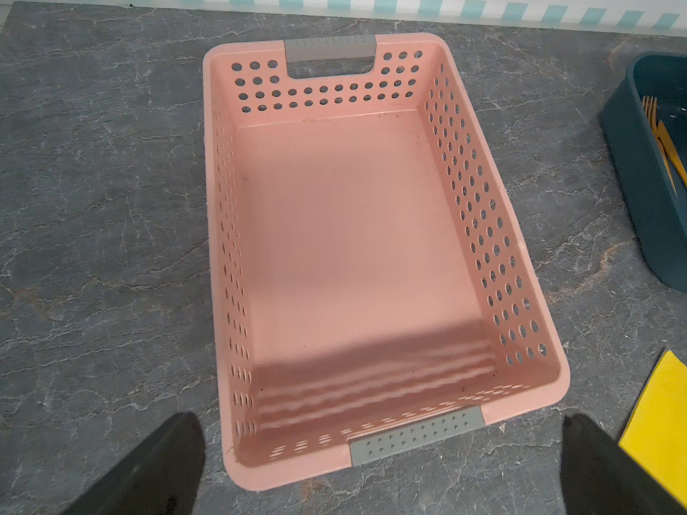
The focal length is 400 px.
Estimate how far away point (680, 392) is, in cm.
34.0
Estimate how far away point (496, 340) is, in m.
0.322
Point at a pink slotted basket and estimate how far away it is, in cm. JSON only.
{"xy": [389, 341], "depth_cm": 32.3}
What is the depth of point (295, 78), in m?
0.376
